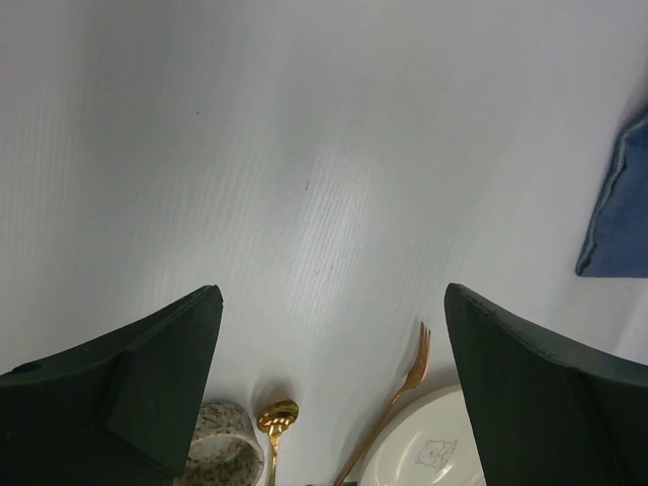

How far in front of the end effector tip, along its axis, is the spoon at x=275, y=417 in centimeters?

1.6 cm

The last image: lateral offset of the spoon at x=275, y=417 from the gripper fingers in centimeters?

left by 4.4 cm

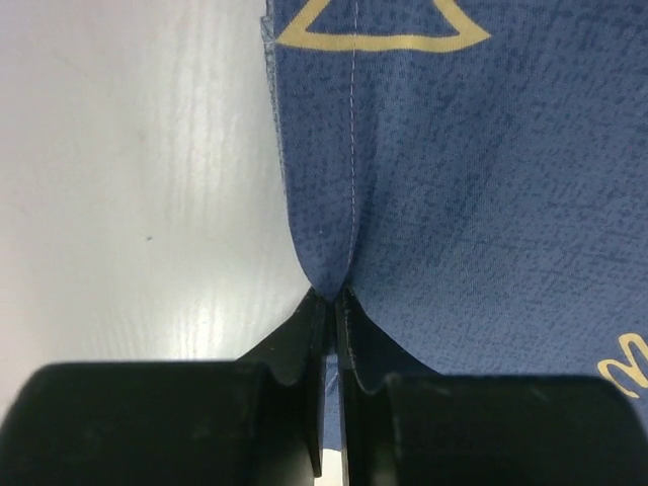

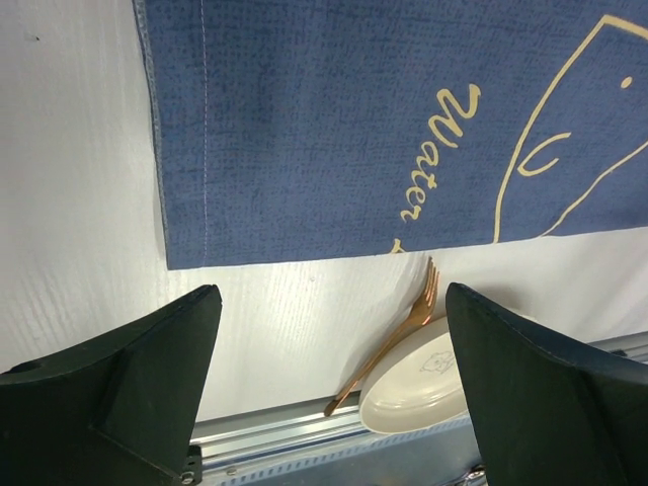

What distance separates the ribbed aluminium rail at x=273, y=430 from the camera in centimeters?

39.4 cm

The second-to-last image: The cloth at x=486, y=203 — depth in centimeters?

11.6 cm

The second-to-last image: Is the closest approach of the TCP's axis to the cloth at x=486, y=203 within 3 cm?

no

